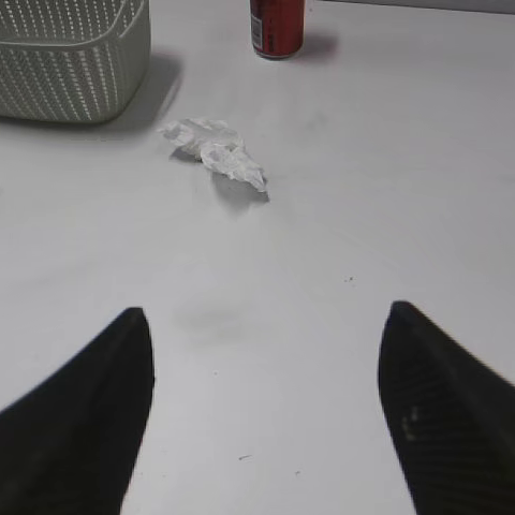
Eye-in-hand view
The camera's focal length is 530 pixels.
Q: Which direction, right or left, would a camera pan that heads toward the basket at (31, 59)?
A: left
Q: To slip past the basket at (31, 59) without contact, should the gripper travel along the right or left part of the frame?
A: right
